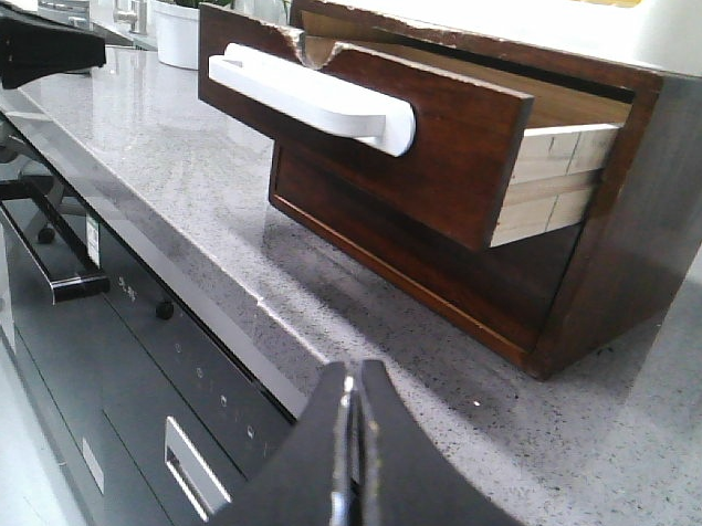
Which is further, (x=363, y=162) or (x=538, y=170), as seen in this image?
(x=363, y=162)

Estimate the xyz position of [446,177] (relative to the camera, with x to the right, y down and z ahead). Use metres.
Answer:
(0.050, -0.045, 0.284)

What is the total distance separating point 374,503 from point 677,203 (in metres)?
0.417

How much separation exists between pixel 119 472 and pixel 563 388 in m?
0.690

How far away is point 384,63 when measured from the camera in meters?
0.305

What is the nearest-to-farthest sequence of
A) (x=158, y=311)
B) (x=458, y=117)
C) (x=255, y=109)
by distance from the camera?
(x=458, y=117)
(x=255, y=109)
(x=158, y=311)

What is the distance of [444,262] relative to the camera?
424mm

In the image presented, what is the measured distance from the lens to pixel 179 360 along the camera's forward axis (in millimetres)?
583

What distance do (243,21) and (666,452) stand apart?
1.341ft

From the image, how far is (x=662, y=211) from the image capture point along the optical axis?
1.274 ft

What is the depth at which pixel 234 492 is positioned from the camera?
527 mm

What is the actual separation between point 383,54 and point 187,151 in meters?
0.455

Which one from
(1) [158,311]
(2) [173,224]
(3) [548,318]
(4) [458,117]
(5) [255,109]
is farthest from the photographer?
(1) [158,311]

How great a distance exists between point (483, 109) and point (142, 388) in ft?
1.919

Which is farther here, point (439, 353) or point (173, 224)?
point (173, 224)

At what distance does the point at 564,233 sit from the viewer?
0.347 metres

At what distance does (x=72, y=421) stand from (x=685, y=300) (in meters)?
0.980

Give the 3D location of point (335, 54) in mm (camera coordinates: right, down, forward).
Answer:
(-10, -130, 337)

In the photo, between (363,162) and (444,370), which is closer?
(363,162)

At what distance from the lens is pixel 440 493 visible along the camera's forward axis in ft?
0.225

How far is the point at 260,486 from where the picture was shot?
0.233 ft

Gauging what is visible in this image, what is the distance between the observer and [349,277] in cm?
46.8

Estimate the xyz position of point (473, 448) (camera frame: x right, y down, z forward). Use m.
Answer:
(0.070, 0.105, 0.310)
